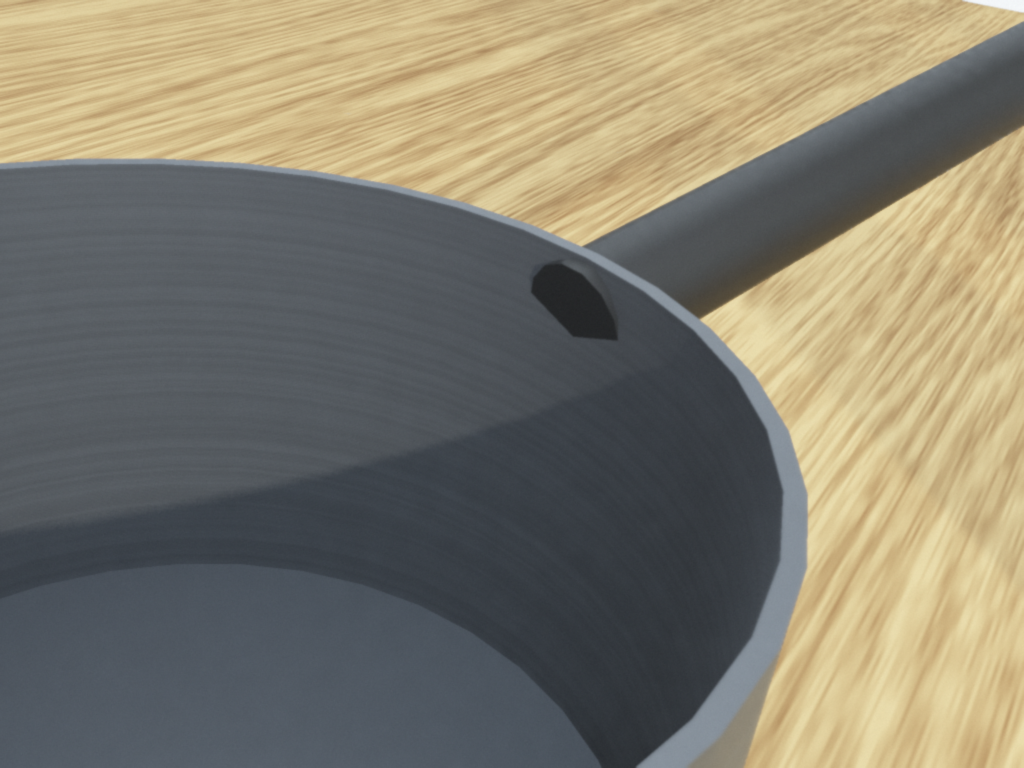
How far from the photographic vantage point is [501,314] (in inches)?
8.58

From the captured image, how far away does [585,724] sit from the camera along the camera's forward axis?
227 millimetres

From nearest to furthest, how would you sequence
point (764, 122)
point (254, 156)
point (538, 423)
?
point (538, 423), point (254, 156), point (764, 122)

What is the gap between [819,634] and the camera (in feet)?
0.881

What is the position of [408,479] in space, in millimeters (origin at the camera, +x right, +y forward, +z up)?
(-21, 245, -20)

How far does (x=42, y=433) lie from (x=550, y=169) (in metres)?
0.327

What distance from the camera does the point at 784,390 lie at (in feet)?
1.208

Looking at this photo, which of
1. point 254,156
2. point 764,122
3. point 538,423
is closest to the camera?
point 538,423

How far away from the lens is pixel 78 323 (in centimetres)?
22.8

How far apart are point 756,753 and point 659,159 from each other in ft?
1.195

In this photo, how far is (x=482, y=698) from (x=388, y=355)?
70 millimetres

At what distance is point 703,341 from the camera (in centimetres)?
17.8

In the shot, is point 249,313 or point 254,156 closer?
point 249,313

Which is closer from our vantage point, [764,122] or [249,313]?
[249,313]

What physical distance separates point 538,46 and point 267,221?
0.525 meters

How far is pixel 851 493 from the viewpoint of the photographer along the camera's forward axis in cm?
32.1

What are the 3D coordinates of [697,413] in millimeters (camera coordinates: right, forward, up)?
(28, 181, -4)

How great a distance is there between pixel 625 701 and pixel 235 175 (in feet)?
0.392

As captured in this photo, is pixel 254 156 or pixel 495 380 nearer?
pixel 495 380

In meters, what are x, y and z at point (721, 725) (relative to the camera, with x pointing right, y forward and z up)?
(0.019, 0.109, -0.031)

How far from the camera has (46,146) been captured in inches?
19.20

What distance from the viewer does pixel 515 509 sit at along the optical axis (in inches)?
9.10

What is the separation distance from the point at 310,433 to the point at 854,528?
0.146m
